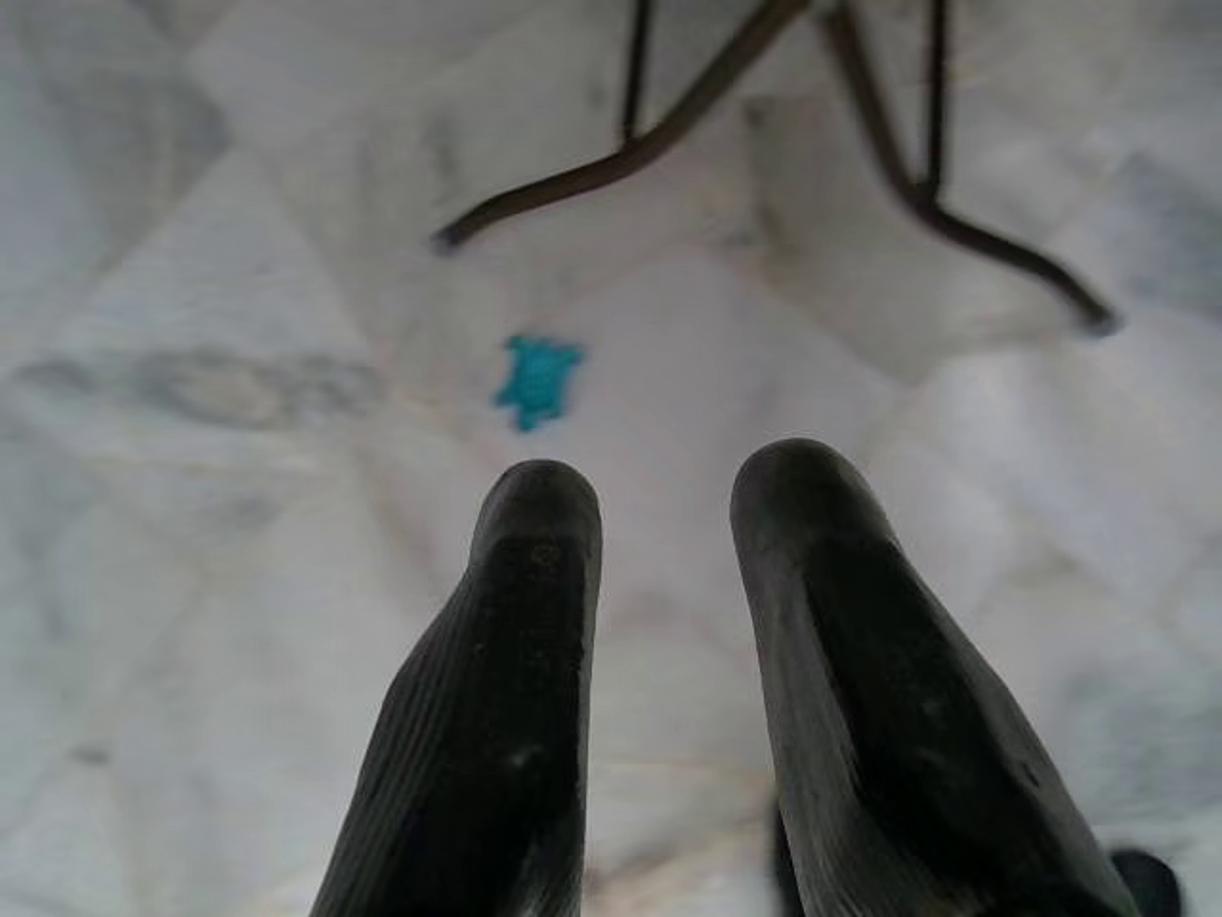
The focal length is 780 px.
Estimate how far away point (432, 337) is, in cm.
75.4
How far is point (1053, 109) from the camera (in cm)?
79.6
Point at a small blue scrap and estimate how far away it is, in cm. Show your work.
Location: (541, 379)
Endpoints: (526, 430), (547, 337)
Span in the image = √((547 - 526)² + (430 - 337)²) = 95 px
Actual span ≈ 9.2 cm
Distance from the camera = focal length × actual span / span in the image = 780 × 9.2 / 95 = 75.5 cm
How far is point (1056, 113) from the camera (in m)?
0.795
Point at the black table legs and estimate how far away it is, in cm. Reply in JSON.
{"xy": [705, 92], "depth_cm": 51.4}
